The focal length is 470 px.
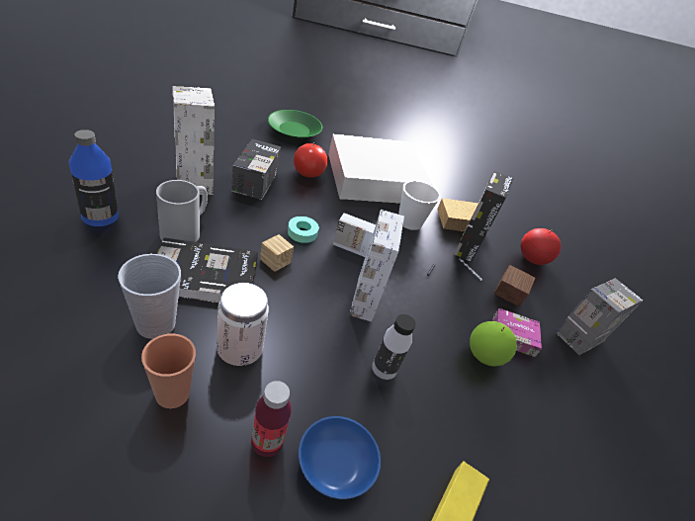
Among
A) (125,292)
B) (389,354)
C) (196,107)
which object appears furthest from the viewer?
(196,107)

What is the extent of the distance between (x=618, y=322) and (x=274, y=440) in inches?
25.92

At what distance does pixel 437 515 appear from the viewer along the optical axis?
0.587 meters

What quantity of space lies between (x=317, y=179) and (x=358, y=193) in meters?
0.114

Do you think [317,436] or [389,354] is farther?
[389,354]

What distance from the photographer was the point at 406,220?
105.1cm

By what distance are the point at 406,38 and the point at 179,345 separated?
1801mm

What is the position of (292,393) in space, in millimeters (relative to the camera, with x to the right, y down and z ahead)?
(-84, 201, 699)

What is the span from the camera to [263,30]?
1.818m

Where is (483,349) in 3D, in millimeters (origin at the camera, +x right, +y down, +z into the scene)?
(227, 148, 784)

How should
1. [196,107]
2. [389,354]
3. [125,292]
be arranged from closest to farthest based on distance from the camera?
[125,292] → [389,354] → [196,107]

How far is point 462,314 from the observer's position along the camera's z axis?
900 mm

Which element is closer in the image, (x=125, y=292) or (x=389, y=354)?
(x=125, y=292)

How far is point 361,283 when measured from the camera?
78.1 cm

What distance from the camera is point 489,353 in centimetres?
78.0

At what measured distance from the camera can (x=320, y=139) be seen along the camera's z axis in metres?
1.282

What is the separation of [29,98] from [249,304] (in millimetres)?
931

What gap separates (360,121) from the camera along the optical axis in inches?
55.68

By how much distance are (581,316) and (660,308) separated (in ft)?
1.036

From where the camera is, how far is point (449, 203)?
111.6 centimetres

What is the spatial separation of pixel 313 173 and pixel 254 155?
14.8 centimetres

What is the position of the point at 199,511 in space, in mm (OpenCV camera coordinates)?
(-180, 304, 556)
